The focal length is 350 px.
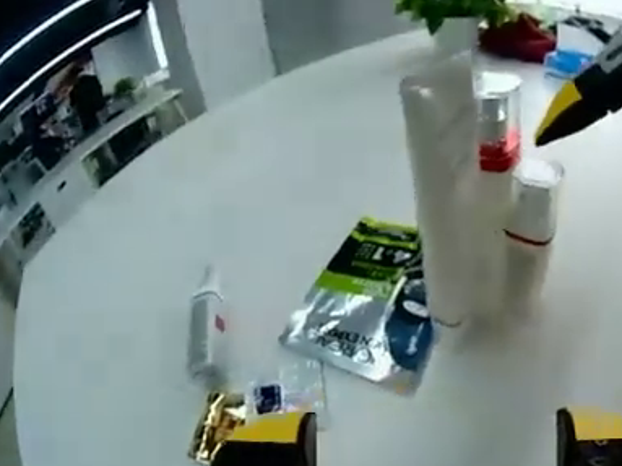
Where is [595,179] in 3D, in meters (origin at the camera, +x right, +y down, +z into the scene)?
(0.321, -0.074, 0.297)

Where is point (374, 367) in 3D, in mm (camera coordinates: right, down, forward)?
(41, 94, 225)

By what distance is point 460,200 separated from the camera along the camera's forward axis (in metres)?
0.142

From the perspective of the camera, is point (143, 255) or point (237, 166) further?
point (237, 166)

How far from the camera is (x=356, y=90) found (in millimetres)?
746

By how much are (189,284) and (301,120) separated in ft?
1.364

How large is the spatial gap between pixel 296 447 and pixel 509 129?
0.183m

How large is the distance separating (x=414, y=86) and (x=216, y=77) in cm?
266.6

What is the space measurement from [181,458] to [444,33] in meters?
1.030

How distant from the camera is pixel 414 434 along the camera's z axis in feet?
0.596

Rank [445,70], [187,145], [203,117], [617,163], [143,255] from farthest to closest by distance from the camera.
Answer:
[203,117]
[187,145]
[143,255]
[617,163]
[445,70]

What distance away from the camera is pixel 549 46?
0.651m

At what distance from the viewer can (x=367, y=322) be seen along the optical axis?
0.839 ft

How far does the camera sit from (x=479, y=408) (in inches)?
6.98

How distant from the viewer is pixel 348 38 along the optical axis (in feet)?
8.209

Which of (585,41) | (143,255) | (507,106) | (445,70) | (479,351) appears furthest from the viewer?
(585,41)

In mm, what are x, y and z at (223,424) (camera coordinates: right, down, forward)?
(-78, 140, 232)

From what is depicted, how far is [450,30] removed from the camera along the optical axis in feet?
2.555

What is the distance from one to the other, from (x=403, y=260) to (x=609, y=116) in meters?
0.497

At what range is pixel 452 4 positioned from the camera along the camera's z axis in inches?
27.45

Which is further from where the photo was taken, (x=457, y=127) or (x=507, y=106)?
(x=507, y=106)

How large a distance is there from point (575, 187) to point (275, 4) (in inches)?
123.35

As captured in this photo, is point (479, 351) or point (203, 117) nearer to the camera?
point (479, 351)
